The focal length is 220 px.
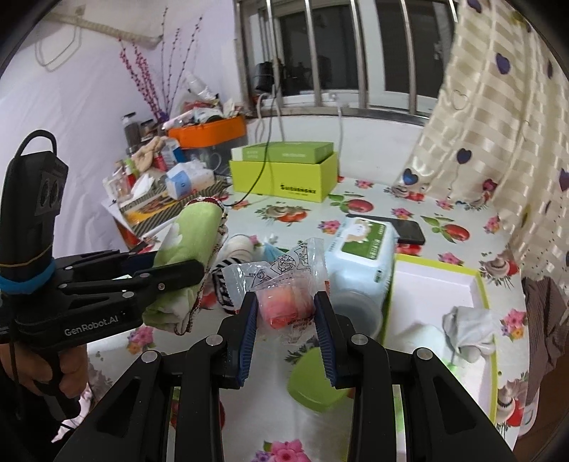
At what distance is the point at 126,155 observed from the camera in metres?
0.786

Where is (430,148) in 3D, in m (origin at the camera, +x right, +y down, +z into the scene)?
(0.365, -0.232, 0.418)

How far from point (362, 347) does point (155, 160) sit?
3.159 feet

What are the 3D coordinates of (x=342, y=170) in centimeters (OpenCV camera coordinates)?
(17.9, -22.0, 63.1)

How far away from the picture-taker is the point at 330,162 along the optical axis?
522mm

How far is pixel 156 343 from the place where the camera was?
24.1 cm

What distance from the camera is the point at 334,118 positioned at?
551 millimetres

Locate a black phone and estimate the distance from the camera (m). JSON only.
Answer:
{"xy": [409, 229], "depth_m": 0.386}

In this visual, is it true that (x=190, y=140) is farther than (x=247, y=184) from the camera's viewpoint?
Yes

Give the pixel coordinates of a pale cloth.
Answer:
(466, 325)

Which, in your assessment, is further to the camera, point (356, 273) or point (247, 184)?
point (247, 184)

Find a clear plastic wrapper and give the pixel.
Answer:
(284,284)

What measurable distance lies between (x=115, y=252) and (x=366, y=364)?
206mm

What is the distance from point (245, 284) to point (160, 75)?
1111 millimetres

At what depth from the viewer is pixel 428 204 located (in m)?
0.484

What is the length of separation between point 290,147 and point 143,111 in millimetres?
945

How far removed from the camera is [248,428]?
15.6 cm

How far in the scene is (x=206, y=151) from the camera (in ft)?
2.222

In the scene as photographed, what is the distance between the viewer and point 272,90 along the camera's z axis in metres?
0.615
